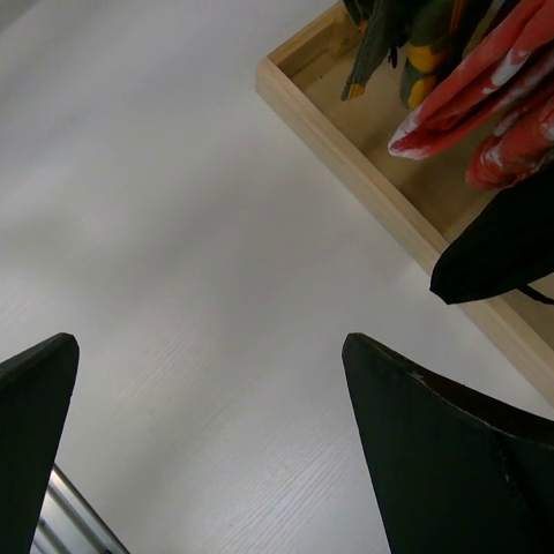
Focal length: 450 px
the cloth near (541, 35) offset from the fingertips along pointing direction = 5.3 inches
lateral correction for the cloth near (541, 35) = right
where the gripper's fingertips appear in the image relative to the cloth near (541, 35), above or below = below
